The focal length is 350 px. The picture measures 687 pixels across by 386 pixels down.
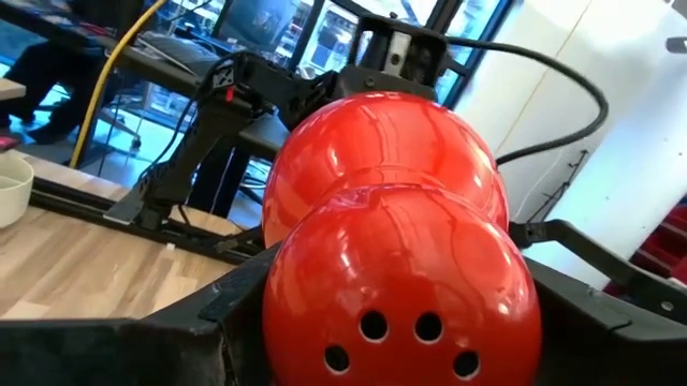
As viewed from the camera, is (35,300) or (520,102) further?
(520,102)

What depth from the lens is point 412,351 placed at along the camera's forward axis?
0.06 m

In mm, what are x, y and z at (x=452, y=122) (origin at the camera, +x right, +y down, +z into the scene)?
(34, -24, 111)

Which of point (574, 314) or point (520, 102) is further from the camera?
point (520, 102)

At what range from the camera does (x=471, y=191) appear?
10.2cm

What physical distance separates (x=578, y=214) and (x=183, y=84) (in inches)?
95.05

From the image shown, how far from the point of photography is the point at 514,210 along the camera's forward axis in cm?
259.6

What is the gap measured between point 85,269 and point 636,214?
103.32 inches

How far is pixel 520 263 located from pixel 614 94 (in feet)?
9.49

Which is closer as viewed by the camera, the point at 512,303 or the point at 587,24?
the point at 512,303

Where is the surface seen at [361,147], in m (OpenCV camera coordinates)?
(0.005, -0.015, 0.108)

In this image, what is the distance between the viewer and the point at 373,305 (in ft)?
0.21

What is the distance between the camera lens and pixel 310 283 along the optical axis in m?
0.07

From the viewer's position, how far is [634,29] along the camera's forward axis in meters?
2.15

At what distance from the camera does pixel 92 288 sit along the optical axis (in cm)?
56.5

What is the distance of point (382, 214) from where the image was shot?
0.238 ft

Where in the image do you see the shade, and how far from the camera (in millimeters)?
[321,321], 66 millimeters
